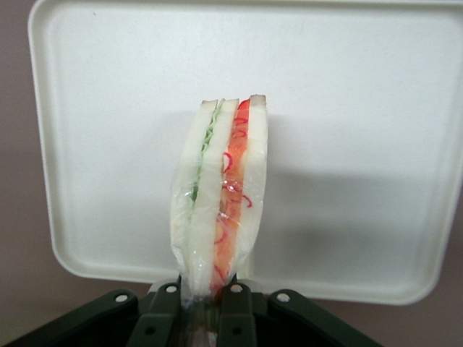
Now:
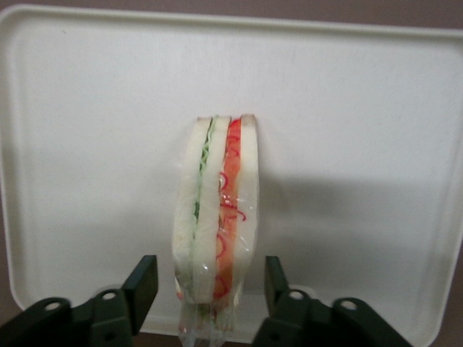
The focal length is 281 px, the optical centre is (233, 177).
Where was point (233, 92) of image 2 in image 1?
[247, 64]
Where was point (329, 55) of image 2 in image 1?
[335, 26]
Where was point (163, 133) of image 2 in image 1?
[184, 104]
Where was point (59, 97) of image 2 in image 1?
[91, 73]
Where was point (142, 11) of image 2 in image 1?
out of view
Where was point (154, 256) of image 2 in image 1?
on the gripper
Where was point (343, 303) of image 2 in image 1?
on the gripper
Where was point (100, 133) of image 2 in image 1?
[128, 105]
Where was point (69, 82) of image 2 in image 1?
[99, 59]
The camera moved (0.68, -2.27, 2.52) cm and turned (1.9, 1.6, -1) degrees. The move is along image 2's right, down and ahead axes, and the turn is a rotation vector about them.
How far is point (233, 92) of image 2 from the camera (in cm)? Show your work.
Same point in image 1: (247, 64)
Lens distortion: small
Without the rotation = (247, 64) rotated by (-1.9, -1.6, 1) degrees = (241, 75)
Shift in y = 75 - 92 = -17 px
Pixels from centre = 75 - 177 = -102 px
Depth = (focal length * move down - pixels from centre * move ahead) / shift = (281 * (-2.27) - (-102) * 2.52) / (-17) = (-637.87 - (-257.04)) / (-17) = -380.83 / (-17) = 22.4 cm
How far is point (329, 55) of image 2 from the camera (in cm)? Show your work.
Same point in image 1: (335, 26)
Lens distortion: small
Without the rotation = (335, 26) rotated by (-1.9, -1.6, 1) degrees = (327, 41)
Shift in y = 41 - 55 = -14 px
Pixels from centre = 41 - 177 = -136 px
Depth = (focal length * move down - pixels from centre * move ahead) / shift = (281 * (-2.27) - (-136) * 2.52) / (-14) = (-637.87 - (-342.72)) / (-14) = -295.15 / (-14) = 21.1 cm
